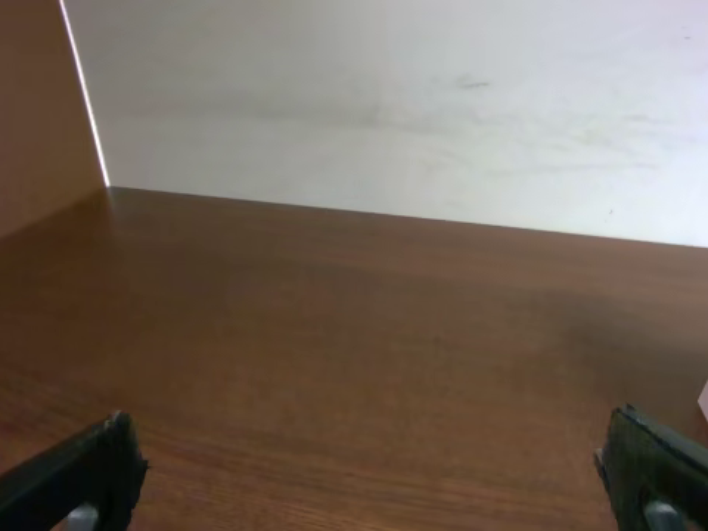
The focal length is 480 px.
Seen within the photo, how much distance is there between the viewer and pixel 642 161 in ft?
1.757

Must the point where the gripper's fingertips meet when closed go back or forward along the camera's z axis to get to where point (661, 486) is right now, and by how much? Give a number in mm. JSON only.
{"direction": "back", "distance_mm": 21}

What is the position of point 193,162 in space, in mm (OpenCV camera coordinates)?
(-228, -147, 695)

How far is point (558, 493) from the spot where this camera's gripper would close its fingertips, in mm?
242

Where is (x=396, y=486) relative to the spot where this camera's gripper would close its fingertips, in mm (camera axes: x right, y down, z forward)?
(22, 99, 192)

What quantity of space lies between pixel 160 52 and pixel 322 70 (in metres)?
0.222

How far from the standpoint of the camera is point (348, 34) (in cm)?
56.0

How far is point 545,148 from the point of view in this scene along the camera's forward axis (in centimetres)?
55.9

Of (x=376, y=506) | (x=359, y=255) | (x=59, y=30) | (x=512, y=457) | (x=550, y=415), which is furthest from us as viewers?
(x=59, y=30)

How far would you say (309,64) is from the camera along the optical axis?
589mm

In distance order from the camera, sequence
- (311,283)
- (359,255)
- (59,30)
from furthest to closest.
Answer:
1. (59,30)
2. (359,255)
3. (311,283)

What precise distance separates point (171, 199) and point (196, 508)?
51.5 centimetres

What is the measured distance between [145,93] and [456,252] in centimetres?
47.3

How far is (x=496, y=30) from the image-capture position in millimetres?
517

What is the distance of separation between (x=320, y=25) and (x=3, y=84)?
37.7cm

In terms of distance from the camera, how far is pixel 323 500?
28.0 centimetres

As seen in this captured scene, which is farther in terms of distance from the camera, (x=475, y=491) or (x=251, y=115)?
(x=251, y=115)

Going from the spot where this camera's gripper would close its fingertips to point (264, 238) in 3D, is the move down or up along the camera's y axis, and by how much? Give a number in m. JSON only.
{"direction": "up", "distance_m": 0.067}

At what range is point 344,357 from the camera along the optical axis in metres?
0.392

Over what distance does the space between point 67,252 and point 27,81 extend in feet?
0.744

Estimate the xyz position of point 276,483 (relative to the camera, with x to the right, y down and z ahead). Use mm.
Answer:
(-47, 132, 291)

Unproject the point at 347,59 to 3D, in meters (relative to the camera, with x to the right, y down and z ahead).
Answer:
(-0.007, -0.247, 0.574)

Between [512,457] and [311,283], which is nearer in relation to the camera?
[512,457]

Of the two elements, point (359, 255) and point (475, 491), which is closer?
point (475, 491)

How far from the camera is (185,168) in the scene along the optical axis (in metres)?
0.703

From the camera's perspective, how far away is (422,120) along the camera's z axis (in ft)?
1.913

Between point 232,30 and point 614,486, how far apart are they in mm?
636
